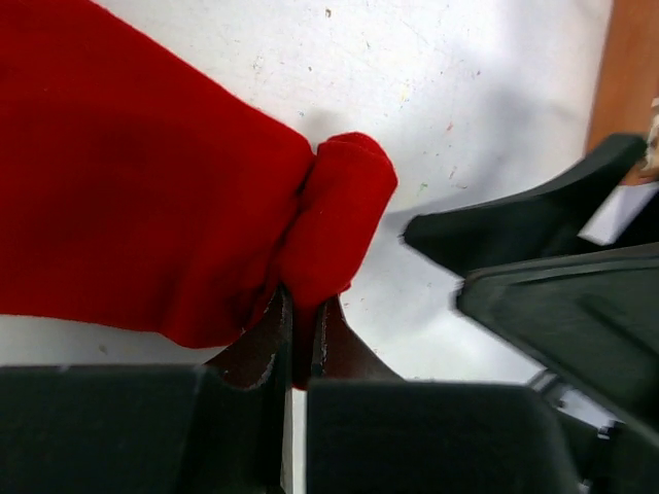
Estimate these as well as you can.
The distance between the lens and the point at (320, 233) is 13.1 centimeters.
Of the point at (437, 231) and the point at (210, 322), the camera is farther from the point at (437, 231).
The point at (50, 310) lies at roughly 10.6 centimeters from the camera.
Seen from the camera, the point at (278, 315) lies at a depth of 11.2 centimeters.
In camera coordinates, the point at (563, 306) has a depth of 11.5 centimeters.
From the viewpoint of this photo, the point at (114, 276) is 11.4 centimeters away.
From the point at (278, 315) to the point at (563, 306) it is 8.2 centimeters.
